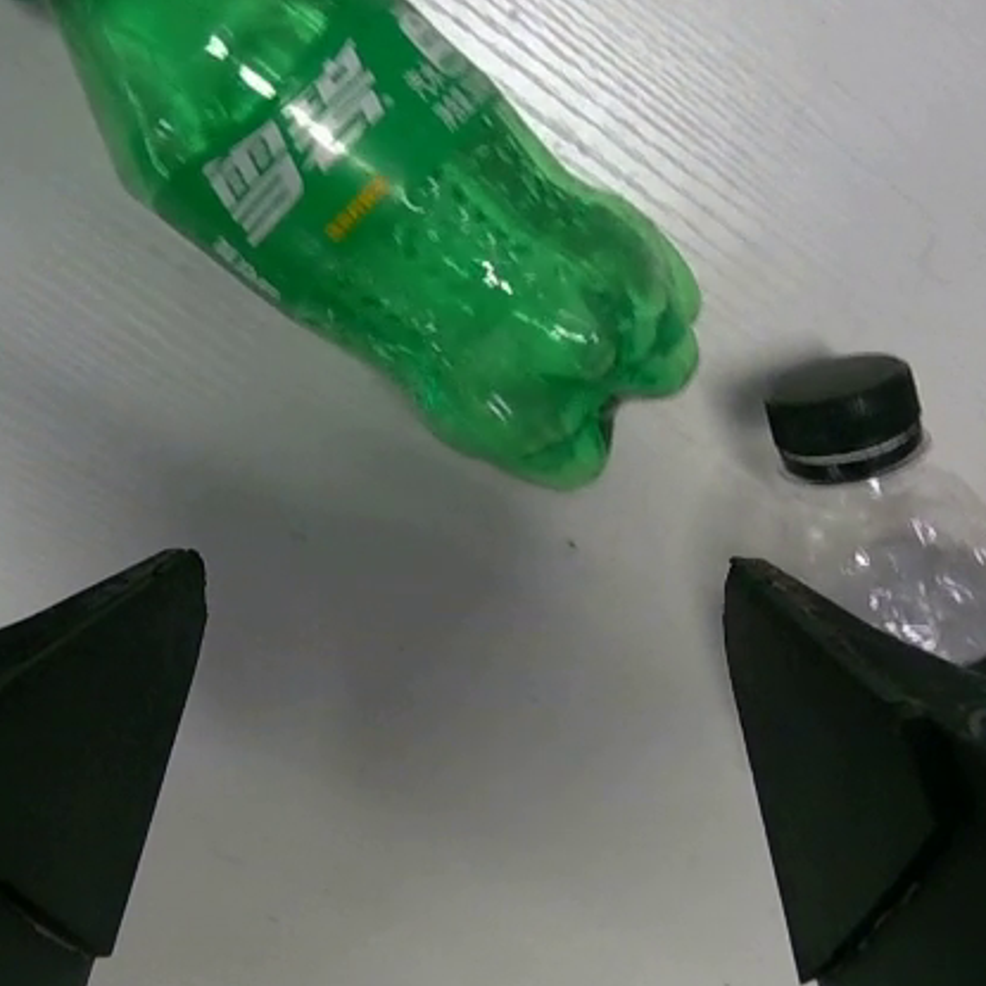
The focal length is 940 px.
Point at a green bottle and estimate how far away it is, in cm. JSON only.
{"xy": [279, 103], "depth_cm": 15.1}
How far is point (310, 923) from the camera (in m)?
0.280
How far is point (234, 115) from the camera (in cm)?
15.2
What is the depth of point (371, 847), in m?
0.272
